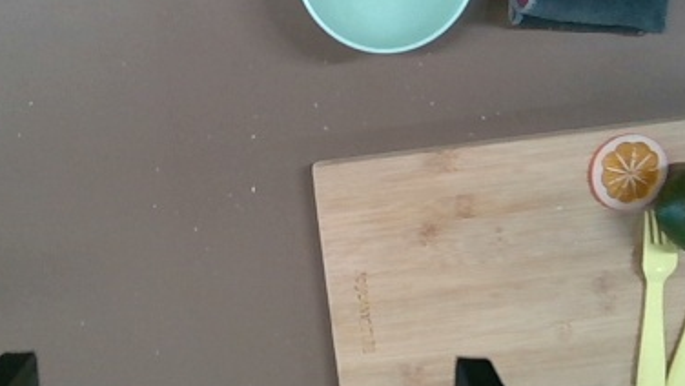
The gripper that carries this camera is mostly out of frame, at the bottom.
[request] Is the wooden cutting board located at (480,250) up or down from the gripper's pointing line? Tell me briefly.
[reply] Shift down.
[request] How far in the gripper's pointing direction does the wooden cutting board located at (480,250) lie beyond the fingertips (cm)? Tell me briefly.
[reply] 36.1 cm ahead.
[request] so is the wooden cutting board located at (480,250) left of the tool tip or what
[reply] nope
